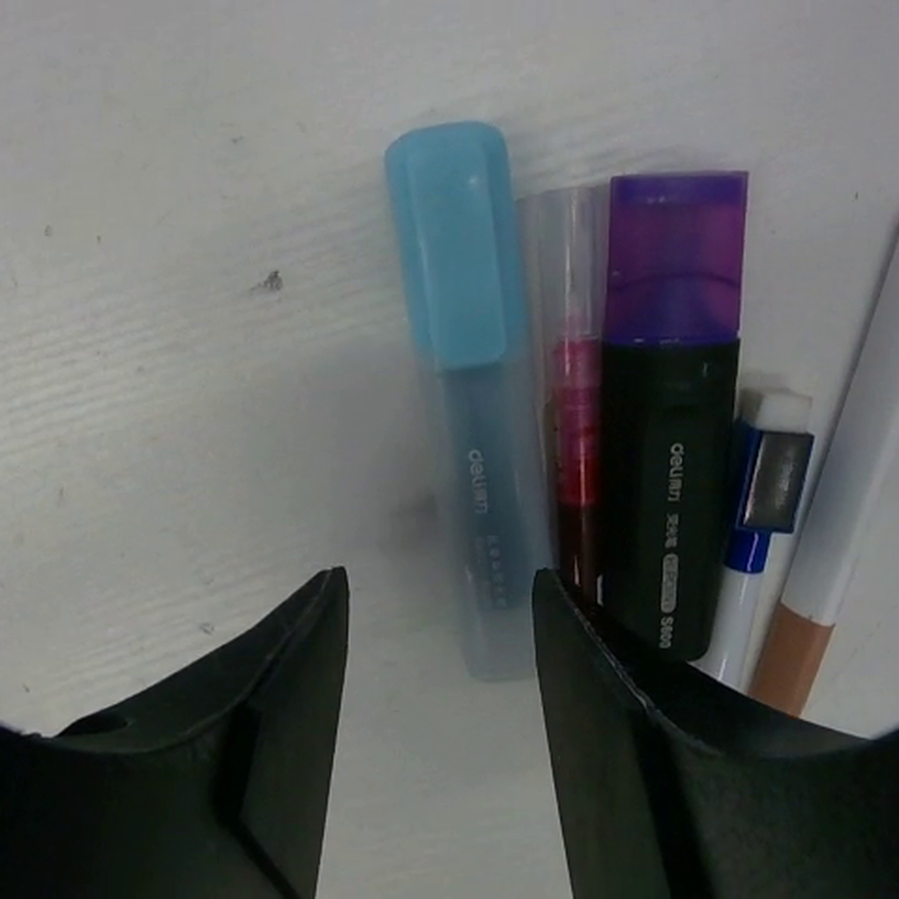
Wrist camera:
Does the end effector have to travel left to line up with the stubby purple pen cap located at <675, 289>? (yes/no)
no
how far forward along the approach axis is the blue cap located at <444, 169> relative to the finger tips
1.8 in
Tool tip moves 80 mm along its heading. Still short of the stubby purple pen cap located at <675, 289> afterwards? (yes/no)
no
